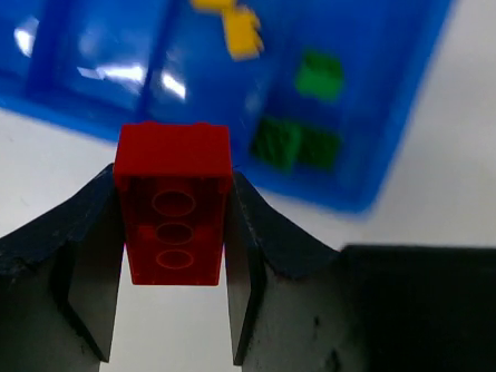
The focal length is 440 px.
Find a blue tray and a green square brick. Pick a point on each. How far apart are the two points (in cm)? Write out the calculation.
Blue tray: pixel (38, 2), depth ~ 35.2 cm
Green square brick: pixel (320, 75), depth ~ 32.5 cm
Offset across the image ~ 22.8 cm
Depth offset = 35.2 - 32.5 = 2.7 cm
Distance = sqrt(offset across the image**2 + depth offset**2) = sqrt(22.8**2 + 2.7**2) = 23.0 cm
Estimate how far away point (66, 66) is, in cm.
35.9
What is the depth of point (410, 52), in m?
0.273
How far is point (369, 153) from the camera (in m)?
0.288
